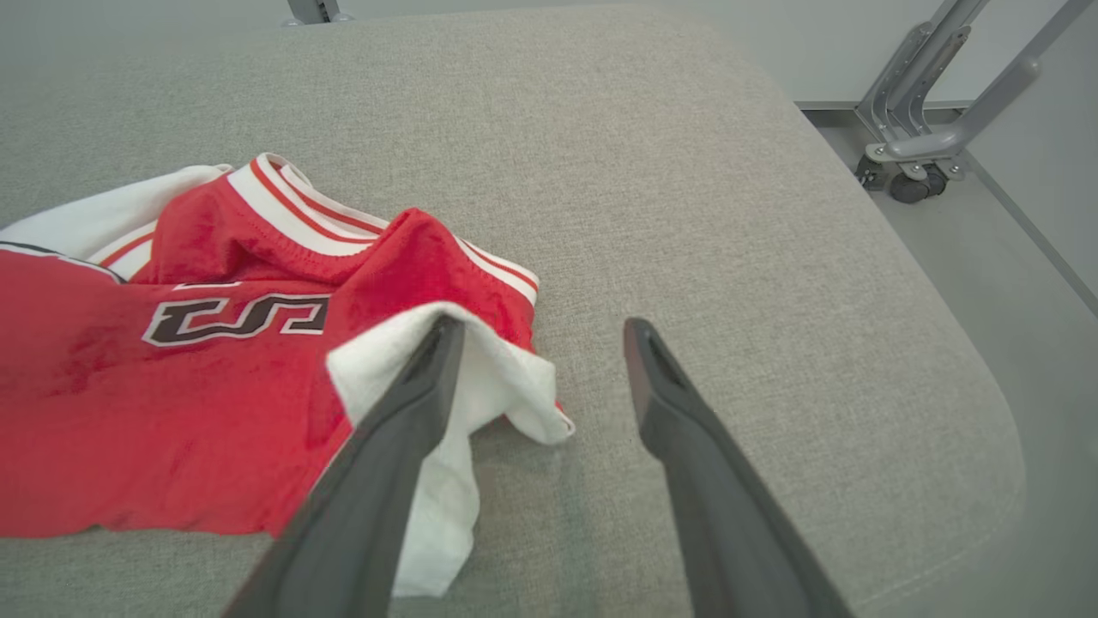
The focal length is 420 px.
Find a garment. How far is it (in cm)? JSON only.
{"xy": [171, 385], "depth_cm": 16.8}
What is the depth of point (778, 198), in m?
0.258
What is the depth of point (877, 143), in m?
0.756
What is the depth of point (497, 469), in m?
0.175
